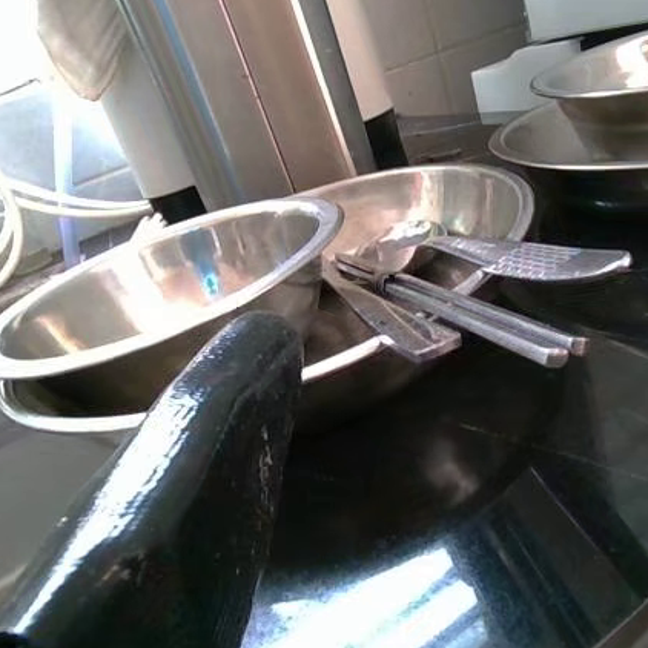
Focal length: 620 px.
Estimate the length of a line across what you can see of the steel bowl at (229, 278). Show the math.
Real size ≈ 9.6 cm
Opposite edges: (26, 378), (339, 225)
Size in pixels = sqrt((339 - 26)^2 + (378 - 225)^2) = 348 px
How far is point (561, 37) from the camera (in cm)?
50.7
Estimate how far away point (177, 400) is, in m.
0.071
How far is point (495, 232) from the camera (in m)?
0.222
